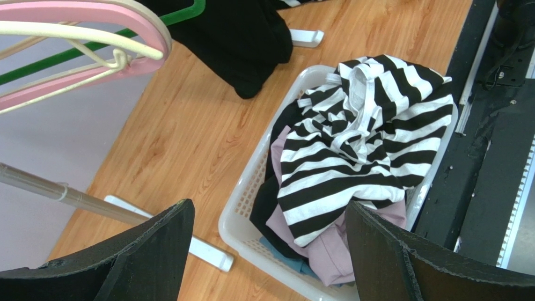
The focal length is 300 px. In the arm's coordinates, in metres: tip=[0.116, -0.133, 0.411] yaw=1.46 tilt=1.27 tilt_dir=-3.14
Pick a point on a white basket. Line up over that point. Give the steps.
White basket: pixel (240, 235)
Going straight down, the gripper lands at: (355, 267)
Gap right in the picture ≈ -0.172 m
Gap up in the picture ≈ 0.048 m
Picture right, in the arm's axes = (cos(yaw), sin(yaw)) = (cos(1.46), sin(1.46)) = (0.111, 0.994)
Picture up, in the arm's axes = (-sin(yaw), cos(yaw)) = (-0.994, 0.111)
Move = gap right × picture right + gap up × picture up = -0.172 × (0.111, 0.994) + 0.048 × (-0.994, 0.111) = (-0.067, -0.166) m
Target = tip + move = (0.116, -0.133) + (-0.067, -0.166) = (0.049, -0.299) m
Length of the move = √((-0.067)² + (-0.166)²) = 0.179 m
Already lined up (within 0.02 m)? 0.179 ≥ 0.02, so no
